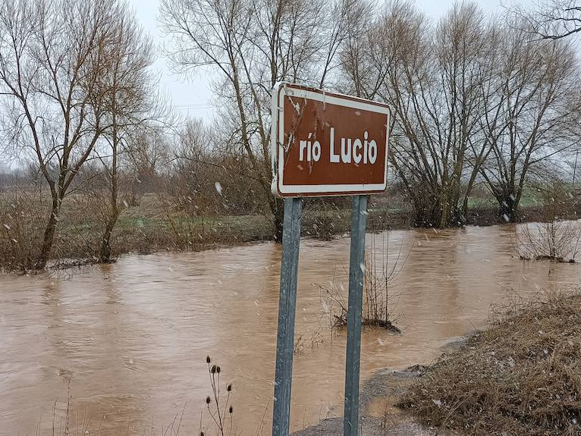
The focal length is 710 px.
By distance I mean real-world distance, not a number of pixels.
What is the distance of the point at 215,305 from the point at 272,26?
15.3 metres

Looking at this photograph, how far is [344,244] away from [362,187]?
88.1ft

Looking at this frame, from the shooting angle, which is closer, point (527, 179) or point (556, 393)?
point (556, 393)

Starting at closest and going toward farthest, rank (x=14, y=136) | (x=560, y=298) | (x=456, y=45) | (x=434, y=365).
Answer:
(x=434, y=365) < (x=560, y=298) < (x=14, y=136) < (x=456, y=45)

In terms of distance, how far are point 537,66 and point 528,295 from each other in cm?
2275

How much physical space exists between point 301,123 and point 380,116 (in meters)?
0.85

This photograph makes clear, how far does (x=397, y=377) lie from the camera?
9553mm

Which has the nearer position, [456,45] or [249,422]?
[249,422]

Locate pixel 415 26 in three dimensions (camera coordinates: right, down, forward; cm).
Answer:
(535, -830, 3185)

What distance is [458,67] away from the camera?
1361 inches

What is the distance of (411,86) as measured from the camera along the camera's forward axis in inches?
1301

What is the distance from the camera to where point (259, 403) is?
28.1 feet

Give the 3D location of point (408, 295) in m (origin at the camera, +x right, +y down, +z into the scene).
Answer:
(2.71, 1.81, 16.69)

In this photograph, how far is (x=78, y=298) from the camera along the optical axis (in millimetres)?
16133

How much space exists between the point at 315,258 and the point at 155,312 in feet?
34.1

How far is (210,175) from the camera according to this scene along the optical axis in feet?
106

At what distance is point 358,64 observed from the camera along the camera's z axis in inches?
1209

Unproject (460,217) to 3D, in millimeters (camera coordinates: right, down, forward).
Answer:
(8910, -2, 38582)

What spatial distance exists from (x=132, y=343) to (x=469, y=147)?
2754cm

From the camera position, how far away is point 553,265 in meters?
21.2

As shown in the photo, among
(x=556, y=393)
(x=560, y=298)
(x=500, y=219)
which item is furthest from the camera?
(x=500, y=219)

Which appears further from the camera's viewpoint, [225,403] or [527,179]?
[527,179]

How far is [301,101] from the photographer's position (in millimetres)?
2864
